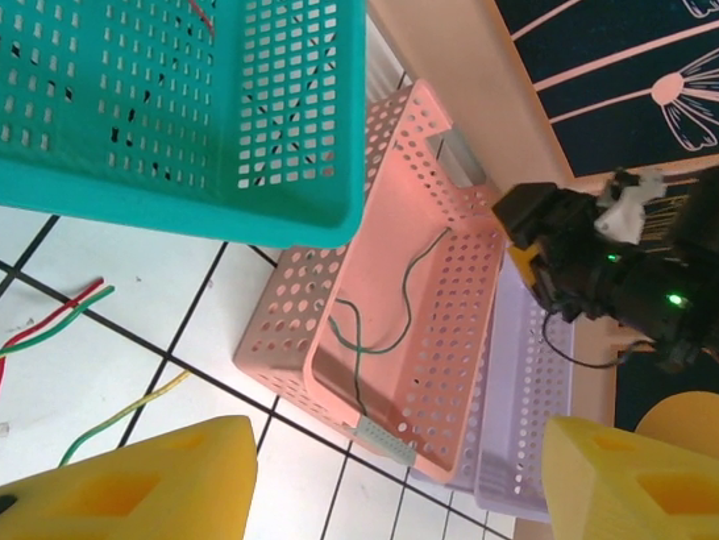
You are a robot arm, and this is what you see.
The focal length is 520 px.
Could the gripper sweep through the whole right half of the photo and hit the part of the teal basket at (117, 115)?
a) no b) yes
a
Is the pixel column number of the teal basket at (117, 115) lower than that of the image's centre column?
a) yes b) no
a
